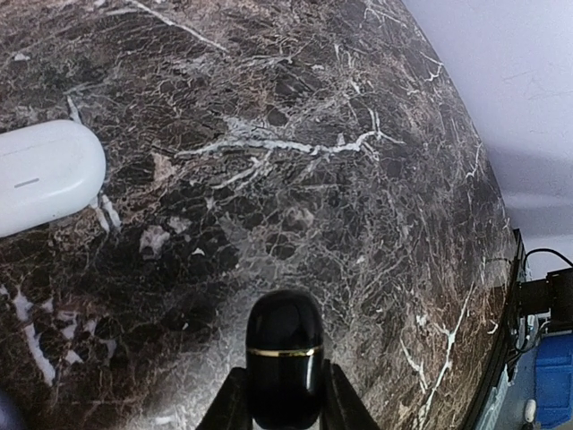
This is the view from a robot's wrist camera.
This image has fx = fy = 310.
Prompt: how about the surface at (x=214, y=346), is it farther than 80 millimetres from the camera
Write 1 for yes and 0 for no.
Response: 1

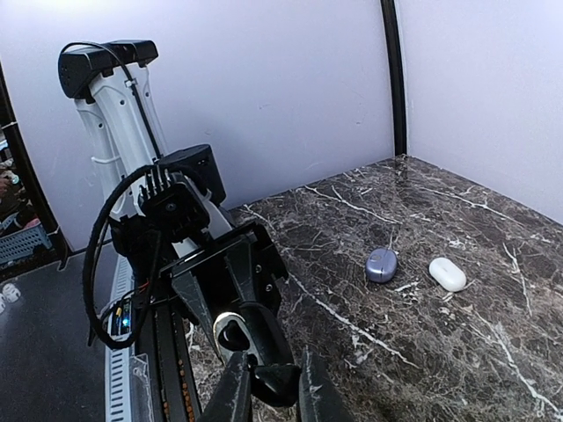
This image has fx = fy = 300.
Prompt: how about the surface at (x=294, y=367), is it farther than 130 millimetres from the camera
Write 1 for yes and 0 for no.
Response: 0

